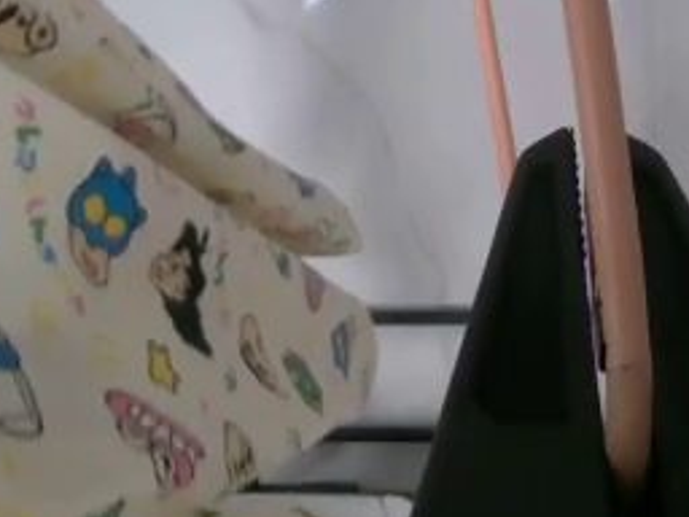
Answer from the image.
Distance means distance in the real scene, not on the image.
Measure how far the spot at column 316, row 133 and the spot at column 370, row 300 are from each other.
About 24.1 centimeters, straight-line.
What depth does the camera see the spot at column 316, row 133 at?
It's about 120.0 centimeters away.
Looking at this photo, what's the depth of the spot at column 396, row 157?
That's 116.9 centimeters.
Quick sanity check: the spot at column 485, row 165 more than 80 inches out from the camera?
no
